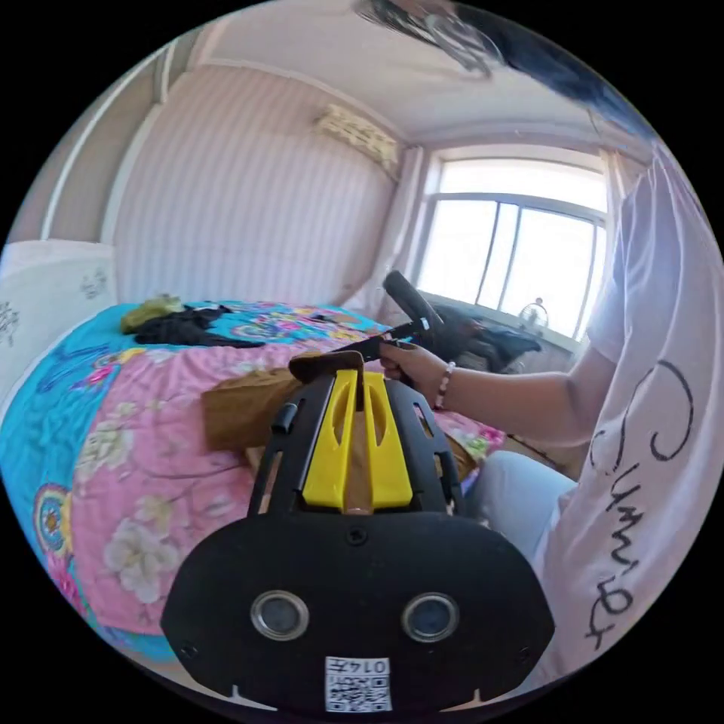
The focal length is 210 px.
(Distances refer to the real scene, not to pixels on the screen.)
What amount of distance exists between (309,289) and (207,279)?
3.801 feet

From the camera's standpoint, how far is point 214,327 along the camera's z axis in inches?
41.74

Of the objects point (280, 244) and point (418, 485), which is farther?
point (280, 244)

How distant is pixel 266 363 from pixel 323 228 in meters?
2.058

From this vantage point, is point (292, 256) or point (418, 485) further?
point (292, 256)

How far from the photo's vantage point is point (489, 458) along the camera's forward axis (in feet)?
1.938

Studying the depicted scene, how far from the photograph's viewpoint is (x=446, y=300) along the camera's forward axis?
241.0 cm

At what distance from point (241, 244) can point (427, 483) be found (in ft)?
7.650

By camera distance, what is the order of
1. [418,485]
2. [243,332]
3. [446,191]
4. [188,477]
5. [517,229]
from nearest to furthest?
[418,485], [188,477], [243,332], [517,229], [446,191]

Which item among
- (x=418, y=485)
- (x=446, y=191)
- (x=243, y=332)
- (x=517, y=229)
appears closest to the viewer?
(x=418, y=485)

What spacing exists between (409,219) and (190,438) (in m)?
3.089

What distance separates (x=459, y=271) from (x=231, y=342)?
2.544 metres

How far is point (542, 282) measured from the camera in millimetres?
1631

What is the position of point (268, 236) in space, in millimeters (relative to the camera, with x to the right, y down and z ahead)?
(-984, -1337, 1756)

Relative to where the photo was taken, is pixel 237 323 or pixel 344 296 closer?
pixel 237 323

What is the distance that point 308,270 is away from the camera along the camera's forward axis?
2236 millimetres

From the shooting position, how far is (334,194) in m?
1.946

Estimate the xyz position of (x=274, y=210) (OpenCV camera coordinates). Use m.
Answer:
(-0.914, -1.599, 1.657)

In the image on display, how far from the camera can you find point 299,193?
1.711m

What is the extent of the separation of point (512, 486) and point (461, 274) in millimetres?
2513

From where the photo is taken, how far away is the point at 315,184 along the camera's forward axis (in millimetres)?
1757

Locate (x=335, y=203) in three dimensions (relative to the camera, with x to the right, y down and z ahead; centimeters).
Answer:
(-35.8, -193.4, 201.2)

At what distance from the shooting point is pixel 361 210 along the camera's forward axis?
2.261 metres
